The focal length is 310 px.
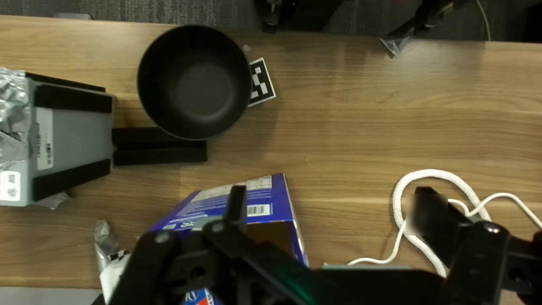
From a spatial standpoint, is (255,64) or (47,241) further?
(47,241)

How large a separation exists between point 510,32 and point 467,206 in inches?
43.65

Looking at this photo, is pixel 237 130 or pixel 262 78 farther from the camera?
pixel 237 130

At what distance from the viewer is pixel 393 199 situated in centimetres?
56.0

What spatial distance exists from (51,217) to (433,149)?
2.255 feet

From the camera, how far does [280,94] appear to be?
0.537 meters

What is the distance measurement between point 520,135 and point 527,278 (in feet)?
1.867

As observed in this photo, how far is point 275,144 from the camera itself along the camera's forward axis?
54.6 centimetres

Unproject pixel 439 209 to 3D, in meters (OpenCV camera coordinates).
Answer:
(0.073, 0.024, 0.135)

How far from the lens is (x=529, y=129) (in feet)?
1.814

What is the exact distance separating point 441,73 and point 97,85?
590 mm

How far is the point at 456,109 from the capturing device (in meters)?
0.547

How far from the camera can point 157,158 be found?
1.737ft

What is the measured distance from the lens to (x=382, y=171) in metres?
0.557

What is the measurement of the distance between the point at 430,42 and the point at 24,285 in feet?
2.747

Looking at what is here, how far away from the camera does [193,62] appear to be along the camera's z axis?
1.686ft

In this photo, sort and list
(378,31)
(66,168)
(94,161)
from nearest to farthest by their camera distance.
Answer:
(66,168) → (94,161) → (378,31)

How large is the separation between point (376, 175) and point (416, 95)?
6.10 inches

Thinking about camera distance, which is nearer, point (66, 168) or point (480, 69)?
point (66, 168)

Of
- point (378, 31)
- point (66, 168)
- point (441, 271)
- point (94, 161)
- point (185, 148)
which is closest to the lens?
point (66, 168)

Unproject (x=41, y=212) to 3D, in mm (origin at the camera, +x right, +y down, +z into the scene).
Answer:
(-406, 103, 547)

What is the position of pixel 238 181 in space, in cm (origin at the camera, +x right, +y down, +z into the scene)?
(-6.1, 4.8, 55.2)

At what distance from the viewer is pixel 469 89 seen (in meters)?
0.543
